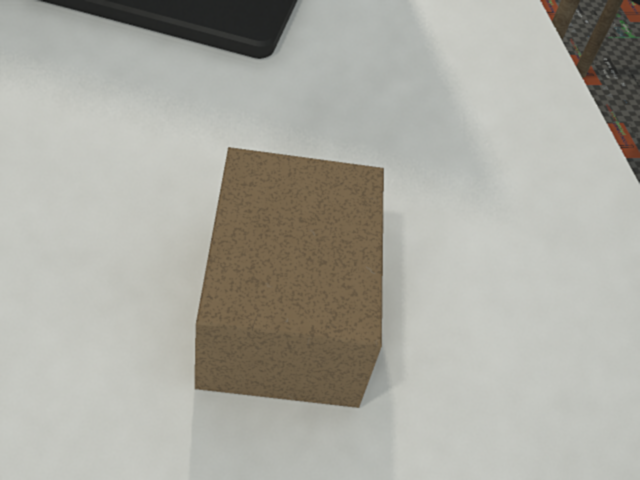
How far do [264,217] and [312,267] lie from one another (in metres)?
0.029

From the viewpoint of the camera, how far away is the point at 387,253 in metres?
0.370

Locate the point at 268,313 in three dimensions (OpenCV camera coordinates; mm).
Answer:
(-18, 26, 283)

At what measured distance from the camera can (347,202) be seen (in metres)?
0.320

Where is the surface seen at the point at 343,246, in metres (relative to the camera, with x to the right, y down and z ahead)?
(0.009, 0.002, 0.306)

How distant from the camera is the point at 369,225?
1.031ft

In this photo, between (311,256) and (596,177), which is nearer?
(311,256)

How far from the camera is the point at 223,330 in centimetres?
28.0

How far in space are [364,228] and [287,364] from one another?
60 mm

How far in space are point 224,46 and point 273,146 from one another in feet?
0.244

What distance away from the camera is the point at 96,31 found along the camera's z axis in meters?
0.439

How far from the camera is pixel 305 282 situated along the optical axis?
0.294 meters

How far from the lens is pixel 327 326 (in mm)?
283

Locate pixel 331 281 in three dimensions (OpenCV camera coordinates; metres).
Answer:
(0.004, 0.015, 0.295)

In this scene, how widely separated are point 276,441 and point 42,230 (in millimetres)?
140

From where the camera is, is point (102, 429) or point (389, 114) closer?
point (102, 429)

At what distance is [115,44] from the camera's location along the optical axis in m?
0.435

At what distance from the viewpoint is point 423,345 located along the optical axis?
0.342m

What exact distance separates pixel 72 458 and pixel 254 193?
0.390 feet

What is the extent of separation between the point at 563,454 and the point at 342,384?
0.094 metres

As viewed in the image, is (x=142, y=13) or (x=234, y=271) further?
(x=142, y=13)
